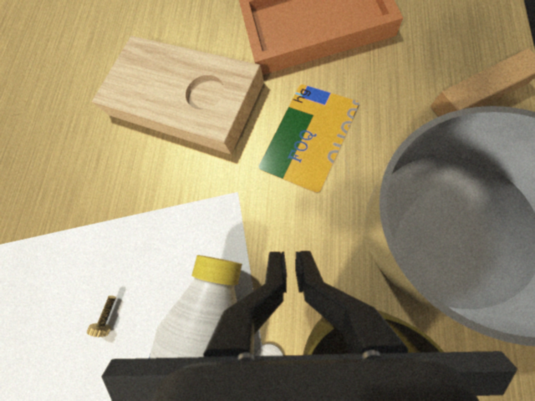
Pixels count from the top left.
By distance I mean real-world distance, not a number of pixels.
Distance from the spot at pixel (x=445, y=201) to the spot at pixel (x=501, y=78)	97 mm
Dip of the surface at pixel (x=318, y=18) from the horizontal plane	0°
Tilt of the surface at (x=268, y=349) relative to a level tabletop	1°
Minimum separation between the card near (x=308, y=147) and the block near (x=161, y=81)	26 mm
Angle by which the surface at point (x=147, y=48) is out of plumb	90°
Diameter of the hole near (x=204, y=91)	33 mm
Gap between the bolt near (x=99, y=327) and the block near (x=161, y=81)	136 mm
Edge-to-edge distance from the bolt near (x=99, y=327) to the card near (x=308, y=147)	146 mm
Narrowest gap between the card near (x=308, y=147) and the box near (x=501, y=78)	53 mm
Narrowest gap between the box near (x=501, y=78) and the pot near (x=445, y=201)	25 mm
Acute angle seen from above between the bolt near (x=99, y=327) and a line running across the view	74°
